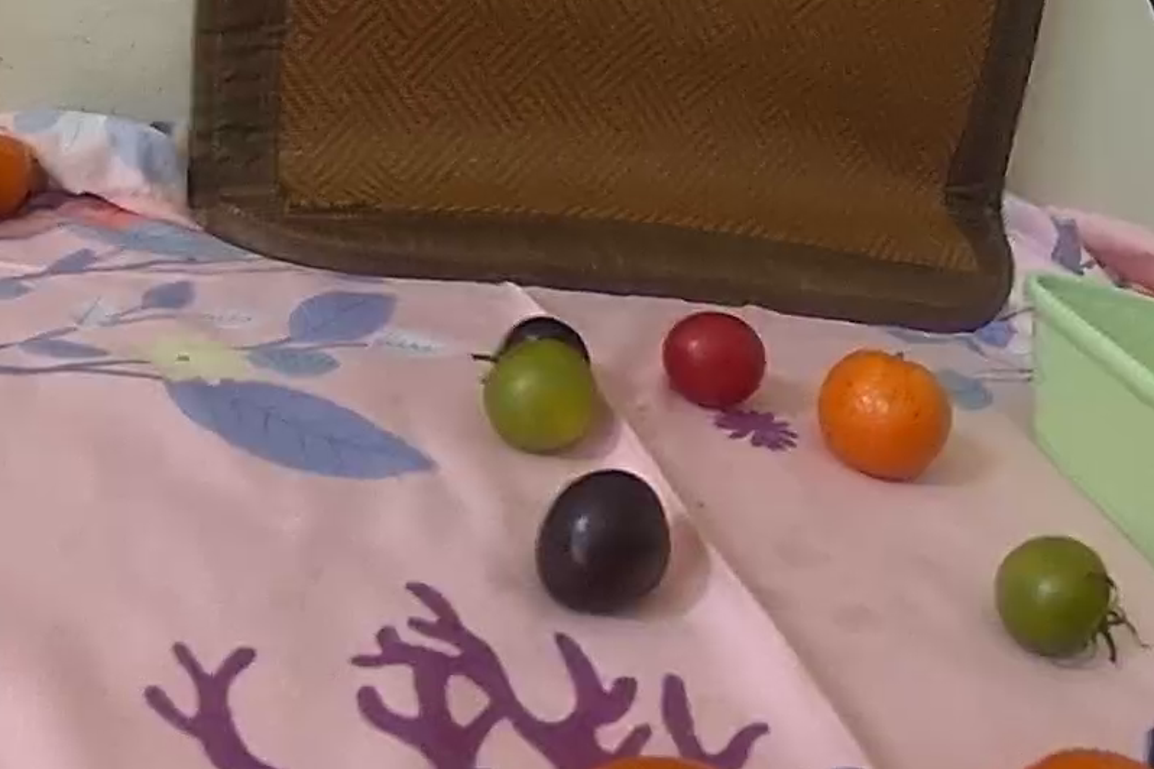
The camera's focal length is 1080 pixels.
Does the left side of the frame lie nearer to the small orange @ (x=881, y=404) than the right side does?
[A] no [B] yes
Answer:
[A] no
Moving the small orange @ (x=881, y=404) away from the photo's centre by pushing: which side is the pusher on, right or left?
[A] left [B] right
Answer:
[A] left
